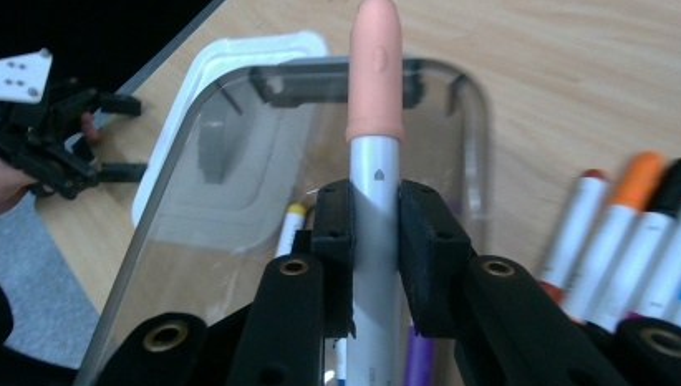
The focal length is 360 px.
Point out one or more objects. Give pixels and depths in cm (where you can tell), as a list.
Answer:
- clear plastic container (476, 121)
- peach cap (373, 72): 10.3 cm

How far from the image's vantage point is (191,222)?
33.2cm

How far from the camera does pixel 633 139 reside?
0.26m

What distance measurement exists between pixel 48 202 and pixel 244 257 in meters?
0.27

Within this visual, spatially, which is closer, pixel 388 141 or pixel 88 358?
pixel 388 141

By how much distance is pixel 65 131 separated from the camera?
1.222 feet

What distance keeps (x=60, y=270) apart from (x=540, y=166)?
1529 millimetres

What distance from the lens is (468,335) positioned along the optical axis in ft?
0.23

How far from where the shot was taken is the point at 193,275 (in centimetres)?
31.5

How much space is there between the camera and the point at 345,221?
82mm

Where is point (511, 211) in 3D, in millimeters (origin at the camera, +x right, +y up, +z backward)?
(125, -13, -263)

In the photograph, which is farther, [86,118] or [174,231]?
[86,118]

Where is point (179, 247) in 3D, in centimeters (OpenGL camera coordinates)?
(-14.8, -5.0, -33.0)

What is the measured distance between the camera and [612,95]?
276 mm

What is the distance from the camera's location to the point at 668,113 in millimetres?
259

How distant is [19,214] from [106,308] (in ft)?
5.66

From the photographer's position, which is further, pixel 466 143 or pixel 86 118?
pixel 86 118

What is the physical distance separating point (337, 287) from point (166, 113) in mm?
405
